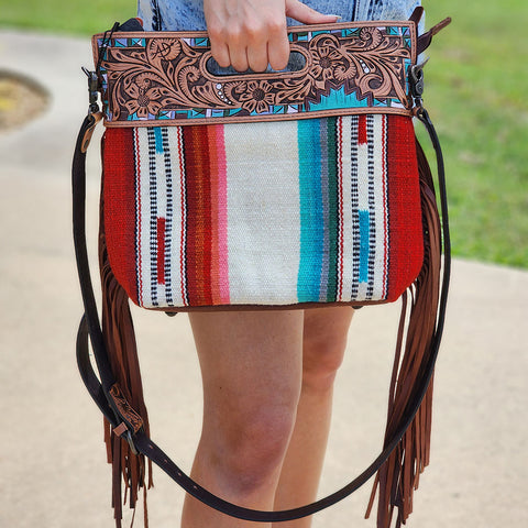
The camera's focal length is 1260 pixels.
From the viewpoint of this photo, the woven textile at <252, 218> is 134 centimeters away.
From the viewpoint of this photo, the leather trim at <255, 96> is 132 centimeters away.
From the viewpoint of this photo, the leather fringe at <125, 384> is 147 centimeters away.
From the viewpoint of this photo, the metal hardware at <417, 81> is 136 centimeters away.
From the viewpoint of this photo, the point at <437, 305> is 145 centimeters away.
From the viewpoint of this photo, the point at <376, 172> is 135 centimeters away.
